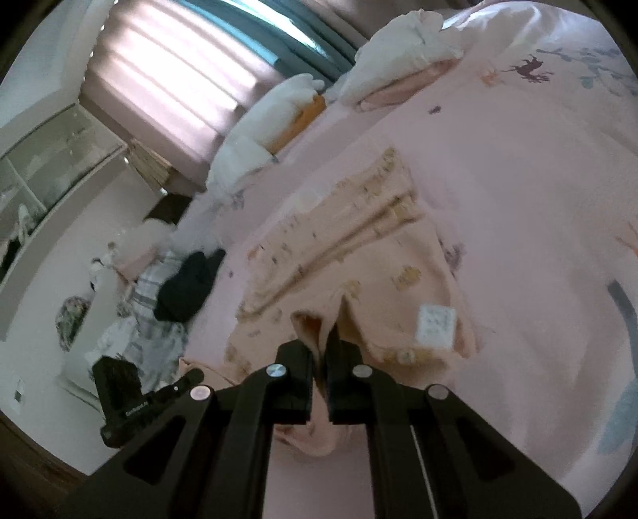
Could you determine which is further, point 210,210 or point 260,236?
point 210,210

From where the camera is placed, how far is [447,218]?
0.171m

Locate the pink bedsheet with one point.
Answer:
[538,180]

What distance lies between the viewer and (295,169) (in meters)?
0.556

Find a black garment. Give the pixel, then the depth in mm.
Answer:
[188, 284], 681 mm

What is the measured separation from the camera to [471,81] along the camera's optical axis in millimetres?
227

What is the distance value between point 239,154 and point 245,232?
0.243 m

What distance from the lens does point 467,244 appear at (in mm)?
145

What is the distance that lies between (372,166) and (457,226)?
0.182 metres

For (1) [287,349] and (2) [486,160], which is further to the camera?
(2) [486,160]

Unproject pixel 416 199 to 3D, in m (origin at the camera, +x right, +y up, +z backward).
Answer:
(0.090, 0.060, -0.210)

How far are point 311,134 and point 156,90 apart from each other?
1325 mm

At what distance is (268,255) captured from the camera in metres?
0.406

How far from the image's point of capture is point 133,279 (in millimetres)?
842

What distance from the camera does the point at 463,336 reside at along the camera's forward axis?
0.113 metres

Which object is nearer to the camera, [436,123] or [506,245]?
[506,245]

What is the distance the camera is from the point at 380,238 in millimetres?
223

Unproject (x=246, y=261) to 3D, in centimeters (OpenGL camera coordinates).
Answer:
(-16.5, 0.6, -54.3)

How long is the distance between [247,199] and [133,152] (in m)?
1.226
